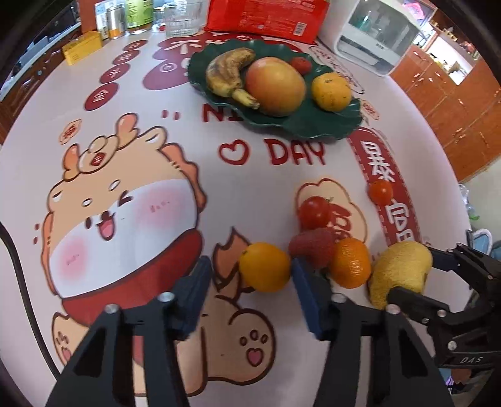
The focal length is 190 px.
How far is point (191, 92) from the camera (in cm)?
18.9
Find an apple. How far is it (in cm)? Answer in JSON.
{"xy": [272, 81], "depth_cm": 14.2}
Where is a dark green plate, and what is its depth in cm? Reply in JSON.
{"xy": [310, 122], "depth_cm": 19.6}
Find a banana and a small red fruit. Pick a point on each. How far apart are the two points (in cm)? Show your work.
Banana: pixel (223, 79), depth ≈ 15.2 cm
Small red fruit: pixel (313, 212), depth ≈ 14.0 cm
Offset in the image plane ≈ 14.7 cm
Depth offset = 15.2 - 14.0 = 1.2 cm
Straight-line distance = √(offset in the image plane² + depth offset²) = √(14.7² + 1.2²) = 14.7 cm
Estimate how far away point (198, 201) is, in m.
0.146
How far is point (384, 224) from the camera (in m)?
0.178
